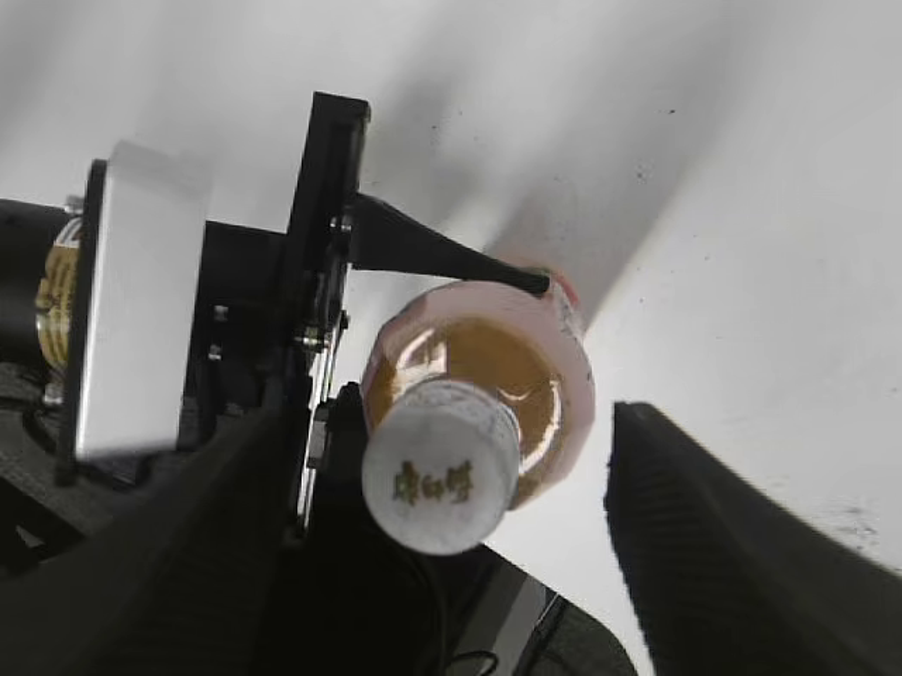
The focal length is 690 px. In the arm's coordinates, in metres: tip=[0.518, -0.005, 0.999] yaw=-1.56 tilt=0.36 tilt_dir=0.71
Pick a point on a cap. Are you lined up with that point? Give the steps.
Cap: at (439, 483)
Going straight down, the gripper lands at: (454, 446)
Error right in the picture ≈ -0.002 m
Error up in the picture ≈ -0.007 m
Picture right, in the arm's axes = (cos(yaw), sin(yaw)) = (cos(-1.56), sin(-1.56)) = (0.011, -1.000)
Picture up, in the arm's axes = (-sin(yaw), cos(yaw)) = (1.000, 0.011)
Move = error right × picture right + error up × picture up = -0.002 × (0.011, -1.000) + (-0.007) × (1.000, 0.011) = (-0.007, 0.002) m
Goal = tip + move = (0.518, -0.005) + (-0.007, 0.002) = (0.511, -0.003) m
Distance to move = √((-0.007)² + 0.002²) = 0.007 m
Lined up (within 0.02 m)? 0.007 < 0.02, so yes
